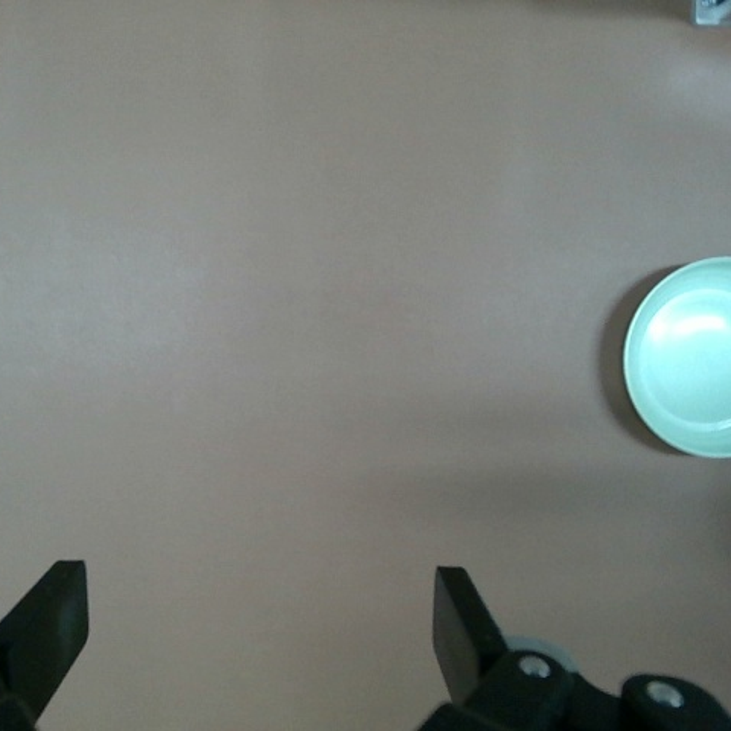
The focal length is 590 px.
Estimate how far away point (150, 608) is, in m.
0.609
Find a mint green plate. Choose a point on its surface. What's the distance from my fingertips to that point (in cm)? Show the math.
Where the fingertips would meet: pixel (261, 595), depth ≈ 16.4 cm
Mint green plate: pixel (701, 358), depth ≈ 59.7 cm
Ahead = object depth − fingertip depth = 59.7 − 16.4 = 43.3 cm
Right of the fingertips ≈ 42.1 cm
Down from the fingertips ≈ -7.6 cm
Total distance = √(ahead² + right² + down²) = √(43.3² + 42.1² + (-7.6)²) = 60.9 cm
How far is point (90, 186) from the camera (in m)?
0.594
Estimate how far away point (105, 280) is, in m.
0.597
